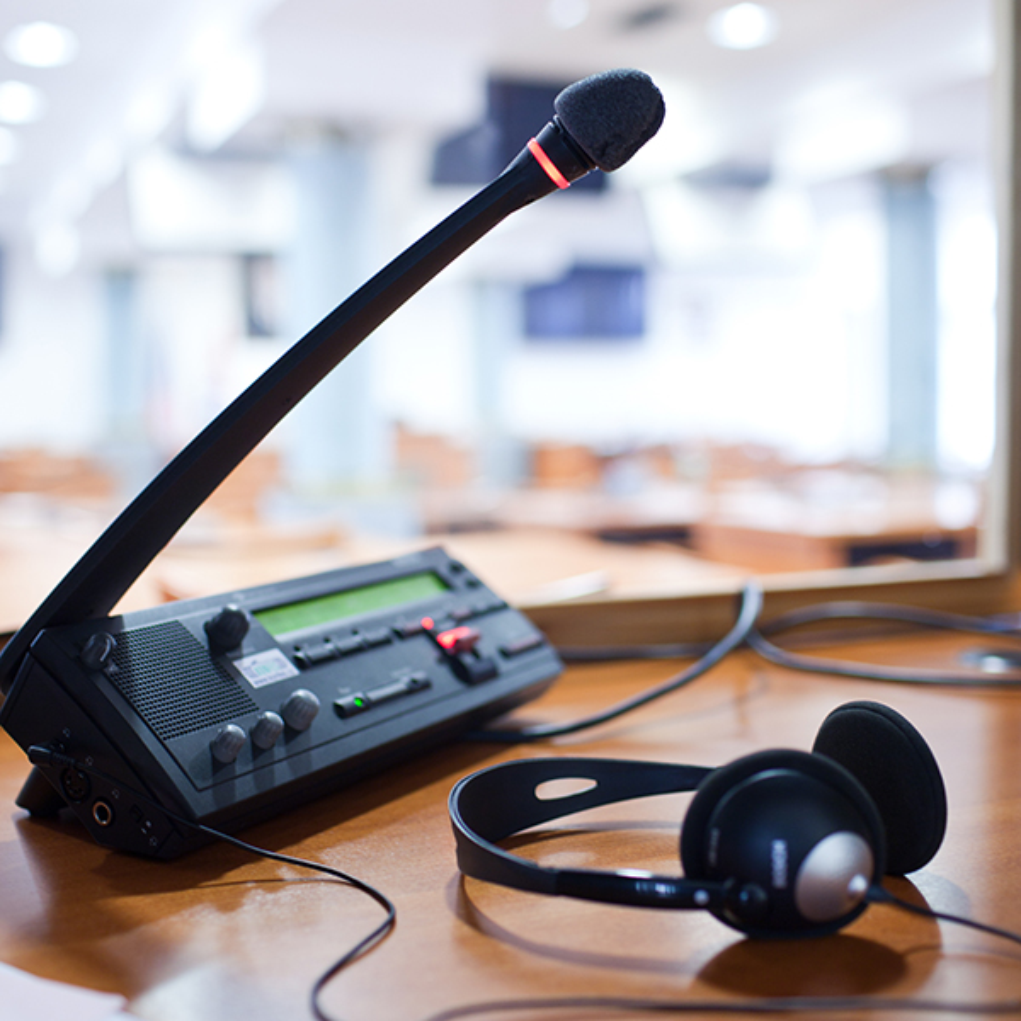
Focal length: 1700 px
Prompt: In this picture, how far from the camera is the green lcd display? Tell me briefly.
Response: The depth is 802 millimeters.

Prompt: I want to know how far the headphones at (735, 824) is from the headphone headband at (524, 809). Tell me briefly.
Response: About 145 millimeters apart.

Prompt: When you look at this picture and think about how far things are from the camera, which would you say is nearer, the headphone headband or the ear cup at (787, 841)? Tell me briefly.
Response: The ear cup, I think.

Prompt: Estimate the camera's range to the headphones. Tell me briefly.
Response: 571 millimeters or so.

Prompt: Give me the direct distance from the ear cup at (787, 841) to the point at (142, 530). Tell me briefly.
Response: Roughly 274 millimeters in a straight line.

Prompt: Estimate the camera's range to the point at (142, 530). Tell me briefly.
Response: The camera is 661 millimeters from the point at (142, 530).

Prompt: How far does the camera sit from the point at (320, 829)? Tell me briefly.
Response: Estimated at 699 millimeters.

